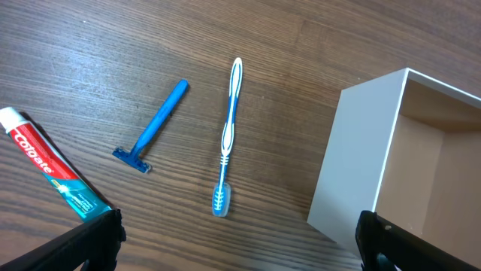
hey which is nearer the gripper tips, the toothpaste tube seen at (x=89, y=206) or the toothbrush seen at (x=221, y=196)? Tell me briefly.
Looks like the toothbrush.
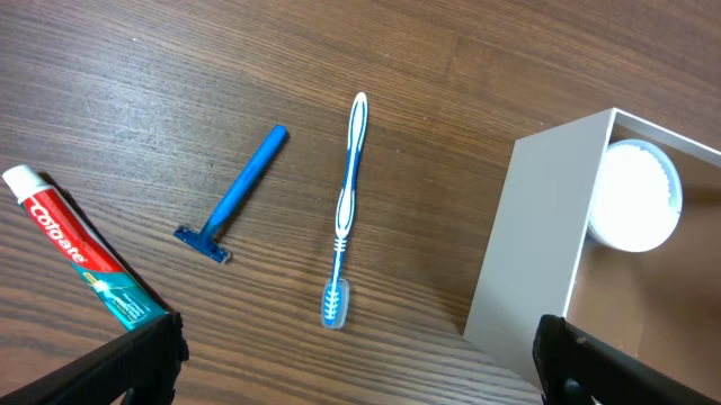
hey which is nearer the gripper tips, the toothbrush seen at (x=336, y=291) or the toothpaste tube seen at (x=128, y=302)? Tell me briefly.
Looks like the toothbrush.
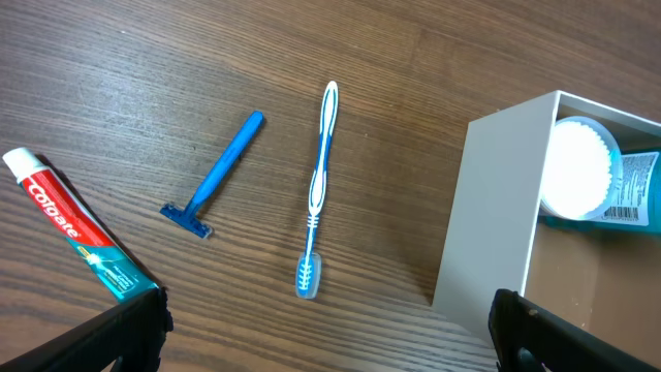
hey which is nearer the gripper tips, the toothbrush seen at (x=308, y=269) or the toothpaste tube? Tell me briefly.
Looks like the toothbrush.
